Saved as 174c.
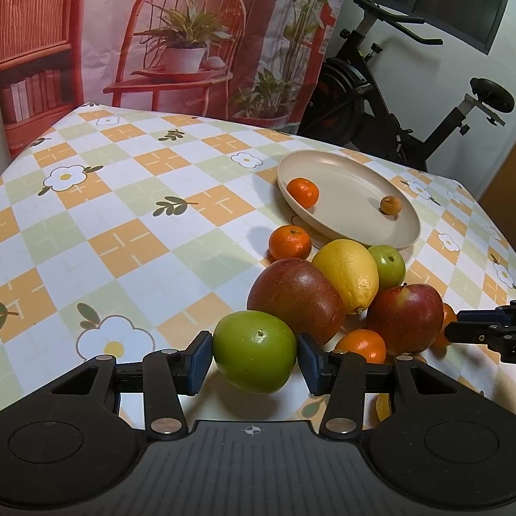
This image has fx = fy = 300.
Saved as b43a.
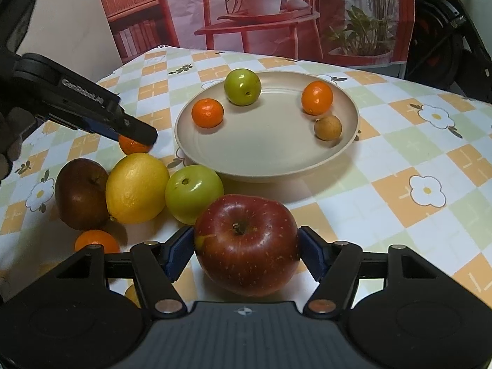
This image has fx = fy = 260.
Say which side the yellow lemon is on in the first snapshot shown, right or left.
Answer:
right
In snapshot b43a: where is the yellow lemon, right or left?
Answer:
left
